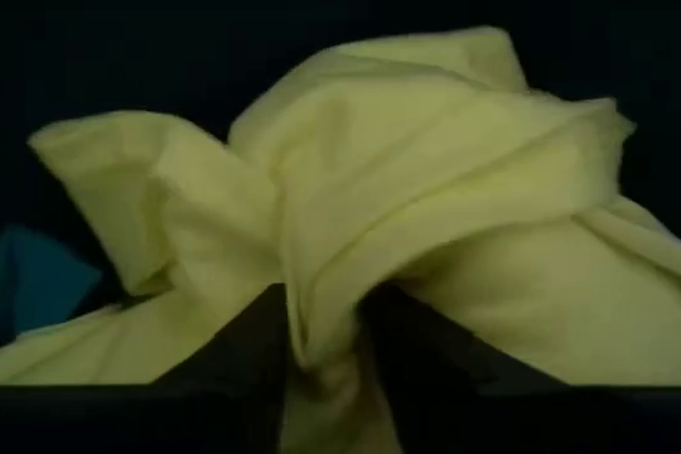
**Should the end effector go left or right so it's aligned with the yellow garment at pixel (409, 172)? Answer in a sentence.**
The yellow garment lies to the gripper's right.

